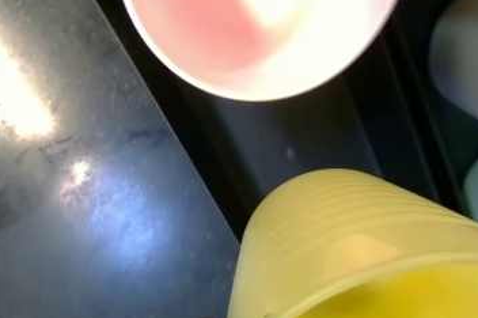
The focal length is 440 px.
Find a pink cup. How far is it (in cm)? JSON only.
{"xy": [255, 30], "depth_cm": 19.4}
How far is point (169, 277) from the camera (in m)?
0.247
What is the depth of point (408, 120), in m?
0.224
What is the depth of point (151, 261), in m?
0.242
